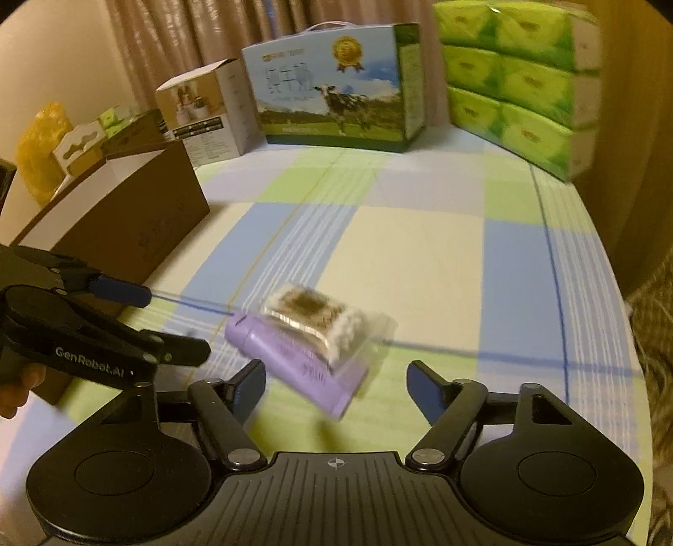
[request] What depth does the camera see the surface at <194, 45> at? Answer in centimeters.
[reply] Close to 107 cm.
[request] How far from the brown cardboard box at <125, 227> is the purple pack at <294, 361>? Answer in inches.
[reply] Somewhere around 10 in.
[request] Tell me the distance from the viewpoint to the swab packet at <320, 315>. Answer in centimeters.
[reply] 23 cm or so.
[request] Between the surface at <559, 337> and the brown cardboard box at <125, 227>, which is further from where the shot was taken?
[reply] The brown cardboard box at <125, 227>, I'd say.
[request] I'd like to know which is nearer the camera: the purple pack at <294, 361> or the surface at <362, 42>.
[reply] The purple pack at <294, 361> is the nearer one.
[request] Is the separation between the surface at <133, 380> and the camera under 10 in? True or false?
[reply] true
